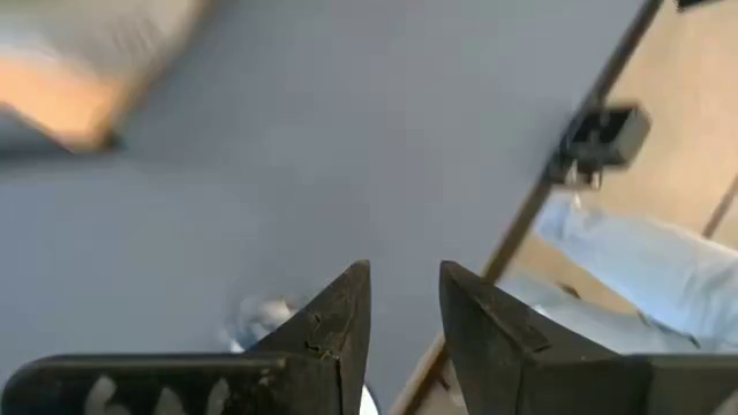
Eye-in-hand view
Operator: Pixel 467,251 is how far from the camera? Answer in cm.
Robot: 31.3 centimetres
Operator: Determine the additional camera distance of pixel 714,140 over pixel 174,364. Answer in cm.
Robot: 135.0 centimetres
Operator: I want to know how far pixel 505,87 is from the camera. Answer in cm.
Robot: 30.3 centimetres
